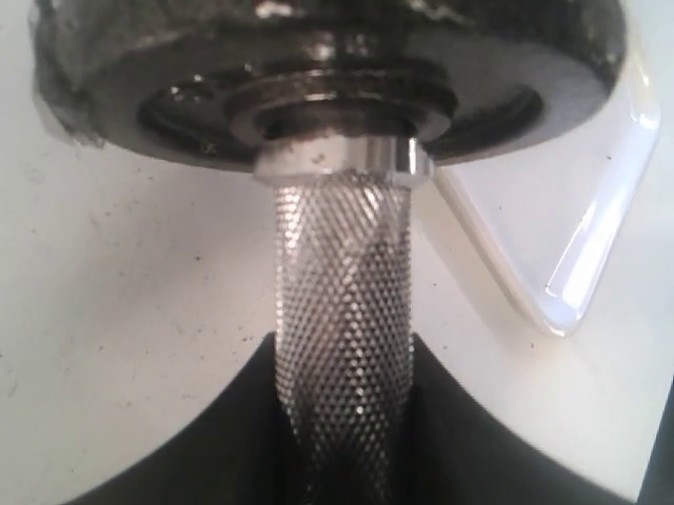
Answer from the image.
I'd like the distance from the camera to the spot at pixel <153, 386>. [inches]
5.2
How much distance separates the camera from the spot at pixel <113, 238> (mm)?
129
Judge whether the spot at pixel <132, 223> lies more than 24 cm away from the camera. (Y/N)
N
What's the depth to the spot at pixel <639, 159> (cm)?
34.0
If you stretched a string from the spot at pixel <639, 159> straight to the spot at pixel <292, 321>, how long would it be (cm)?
33.6
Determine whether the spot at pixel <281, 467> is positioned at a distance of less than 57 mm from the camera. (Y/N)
N
